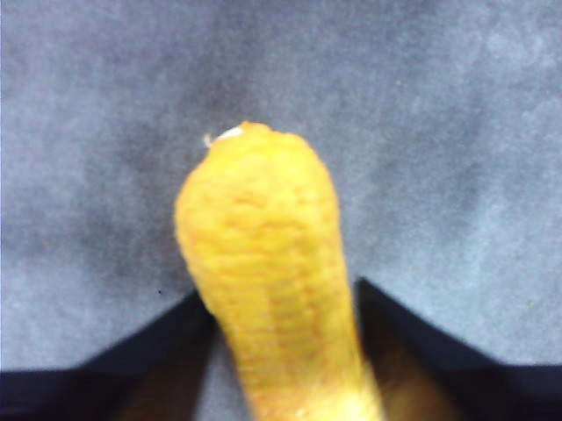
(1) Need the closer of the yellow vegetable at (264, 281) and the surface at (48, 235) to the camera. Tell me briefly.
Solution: The closer one is the yellow vegetable at (264, 281).
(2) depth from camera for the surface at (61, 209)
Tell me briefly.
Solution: Estimated at 5.1 inches.
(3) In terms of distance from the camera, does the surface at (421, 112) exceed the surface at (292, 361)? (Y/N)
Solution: Y
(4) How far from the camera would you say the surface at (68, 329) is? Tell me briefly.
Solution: Roughly 5.4 inches from the viewpoint.
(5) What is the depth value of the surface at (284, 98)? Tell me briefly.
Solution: The depth is 5.3 inches.
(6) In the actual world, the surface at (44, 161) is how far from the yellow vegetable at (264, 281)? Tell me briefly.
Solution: Approximately 3.2 inches.
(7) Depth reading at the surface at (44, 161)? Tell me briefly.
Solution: It's about 5.0 inches away.
